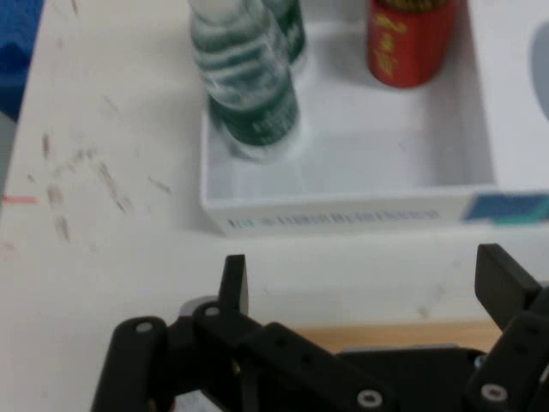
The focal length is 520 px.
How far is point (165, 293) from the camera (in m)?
0.419
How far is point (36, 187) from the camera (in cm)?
47.0
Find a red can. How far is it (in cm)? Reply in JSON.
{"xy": [407, 44], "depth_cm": 37.8}
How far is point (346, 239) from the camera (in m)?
0.412
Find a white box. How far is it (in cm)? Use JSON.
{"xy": [343, 215], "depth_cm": 37.0}
